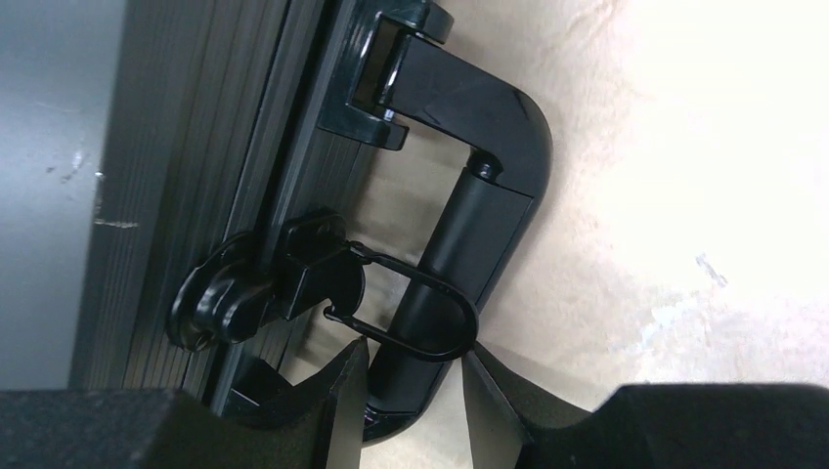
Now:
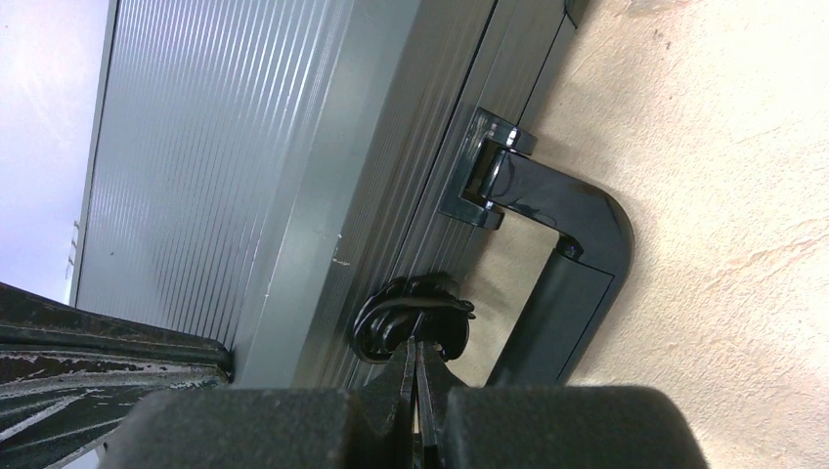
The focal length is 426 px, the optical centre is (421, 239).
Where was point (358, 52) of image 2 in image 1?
out of view
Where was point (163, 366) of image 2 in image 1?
out of view
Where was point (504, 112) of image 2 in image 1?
out of view
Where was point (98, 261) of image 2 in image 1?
out of view
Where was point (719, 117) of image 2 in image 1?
out of view
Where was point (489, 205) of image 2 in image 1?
moved
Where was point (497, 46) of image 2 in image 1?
out of view
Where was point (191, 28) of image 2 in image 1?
out of view
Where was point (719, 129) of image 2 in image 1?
out of view
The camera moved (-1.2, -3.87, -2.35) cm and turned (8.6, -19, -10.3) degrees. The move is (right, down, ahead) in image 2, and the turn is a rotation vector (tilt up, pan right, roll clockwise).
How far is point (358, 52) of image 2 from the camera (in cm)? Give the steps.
Same point in image 1: out of view, so can't triangulate
Estimated depth ≈ 10.4 cm
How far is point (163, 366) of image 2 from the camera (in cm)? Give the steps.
Same point in image 1: out of view, so can't triangulate
Estimated depth ≈ 11.9 cm
